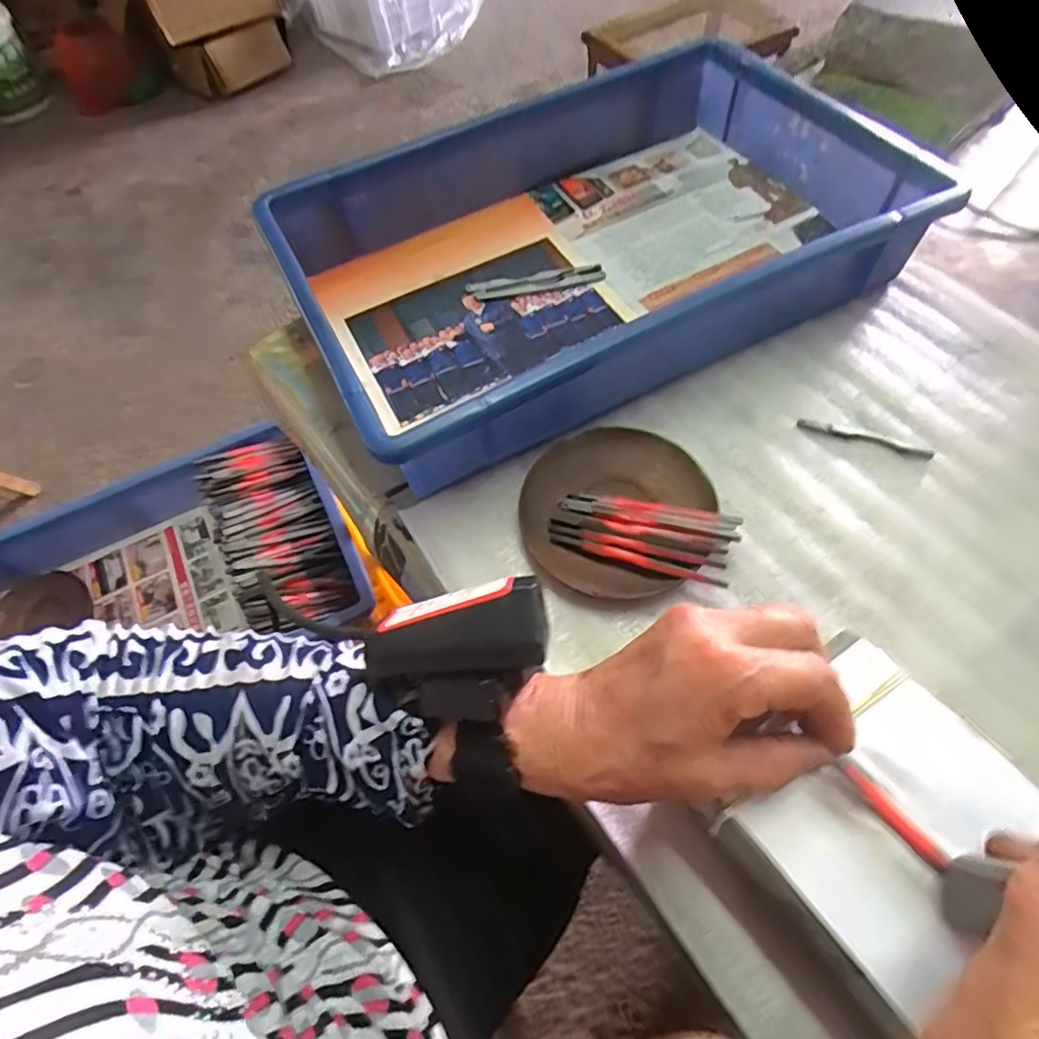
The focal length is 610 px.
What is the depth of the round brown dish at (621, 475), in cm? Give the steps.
Edge pixels: (517, 505), (719, 505)
True size ≈ 12.1 cm
Size in pixels = 719 - 517 = 202 px
Depth = focal length * true size / size in pixels = 610 * 12.1 / 202 = 36.5 cm
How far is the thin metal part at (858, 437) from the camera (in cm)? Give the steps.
Edge pixels: (796, 421), (934, 456)
True size ≈ 9.1 cm
Size in pixels = sqrt((934 - 796)^2 + (456 - 421)^2) = 142 px
Depth = focal length * true size / size in pixels = 610 * 9.1 / 142 = 39.1 cm
